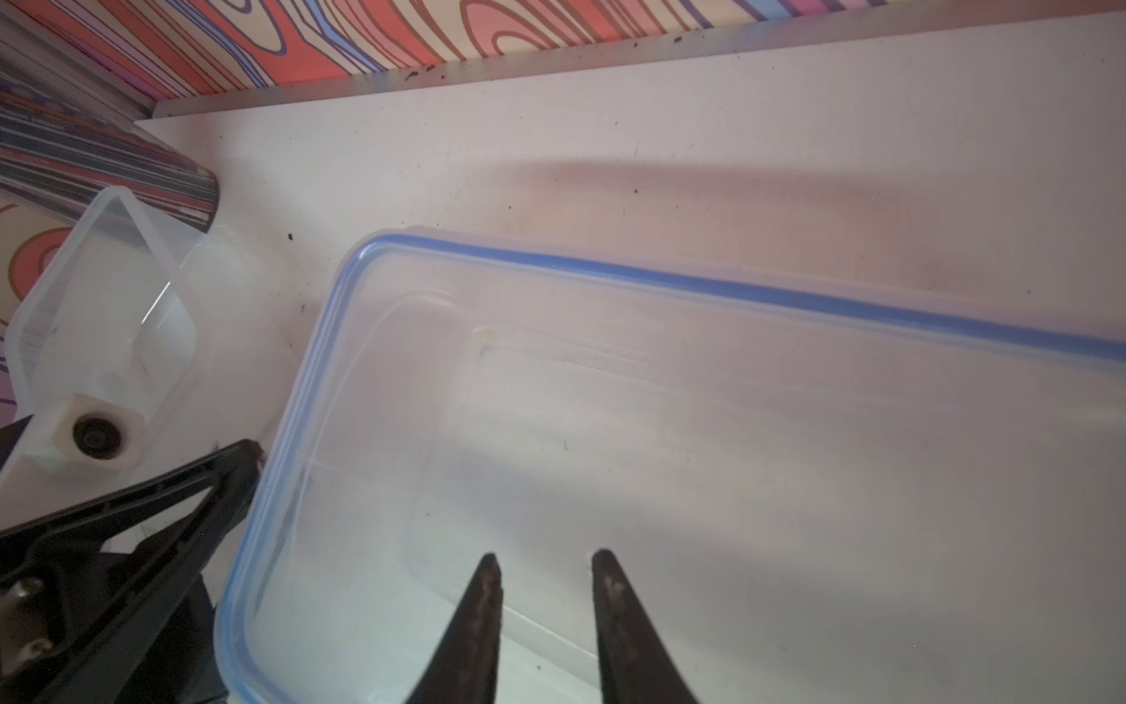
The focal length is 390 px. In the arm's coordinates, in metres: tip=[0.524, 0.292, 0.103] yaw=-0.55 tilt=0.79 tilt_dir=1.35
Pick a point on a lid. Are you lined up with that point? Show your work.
Lid: pixel (842, 473)
Where the gripper would land if lowered vertically: (608, 529)
Gap right in the image ≈ 0.093 m
Gap up in the image ≈ 0.023 m
Image right, in the arm's axes = (cos(yaw), sin(yaw)) = (cos(-0.55), sin(-0.55)) = (0.853, -0.523)
Image up, in the arm's axes = (-sin(yaw), cos(yaw)) = (0.523, 0.853)
Move = gap right × image right + gap up × image up = 0.093 × (0.853, -0.523) + 0.023 × (0.523, 0.853) = (0.091, -0.029) m
Goal = tip + move = (0.524, 0.292) + (0.091, -0.029) = (0.615, 0.263) m
Length of the move = √(0.091² + (-0.029)²) = 0.096 m
Lined up (within 0.02 m)? 0.096 ≥ 0.02, so no
